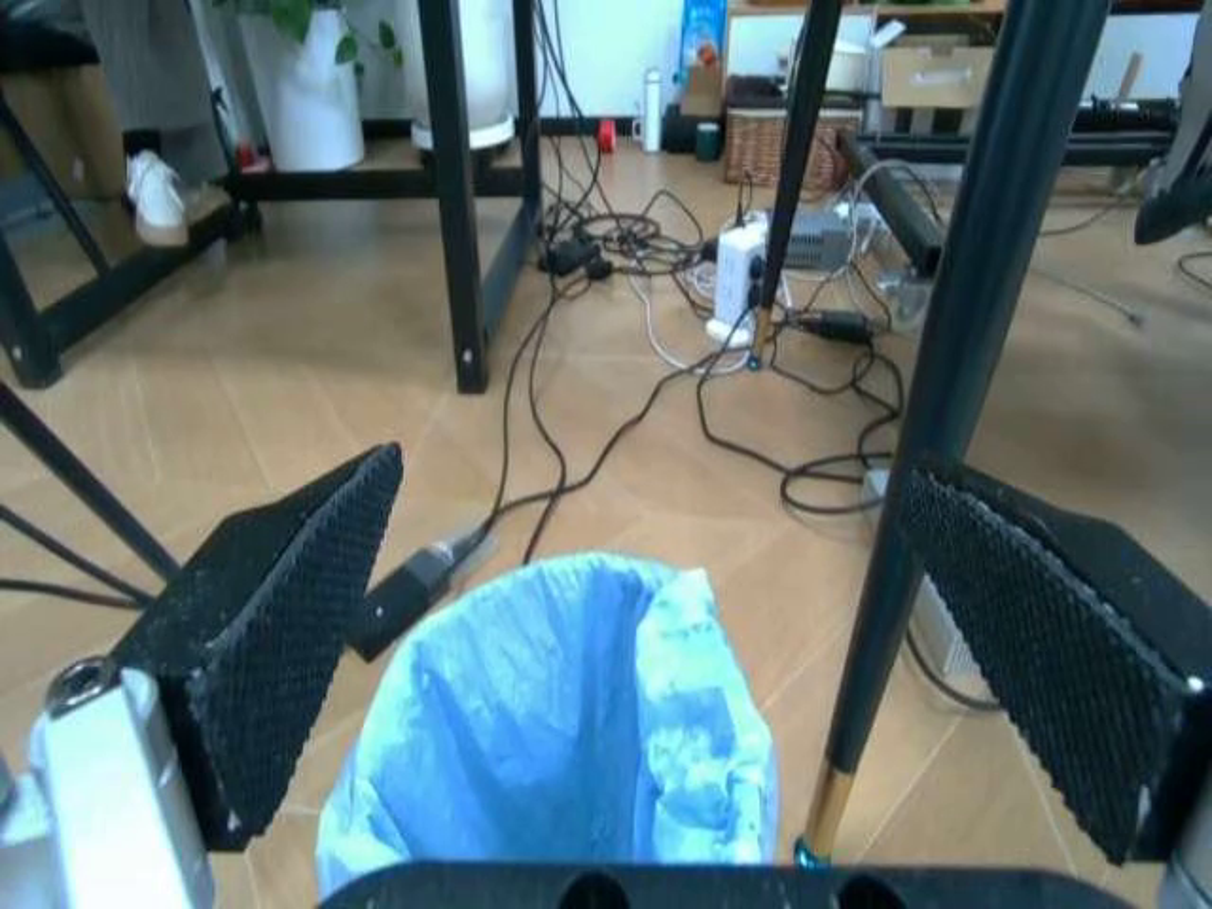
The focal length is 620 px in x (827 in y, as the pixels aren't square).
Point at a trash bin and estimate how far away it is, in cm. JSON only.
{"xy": [569, 728], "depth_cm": 42.9}
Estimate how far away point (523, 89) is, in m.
1.599
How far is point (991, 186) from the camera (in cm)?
34.1
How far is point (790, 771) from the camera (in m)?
0.613
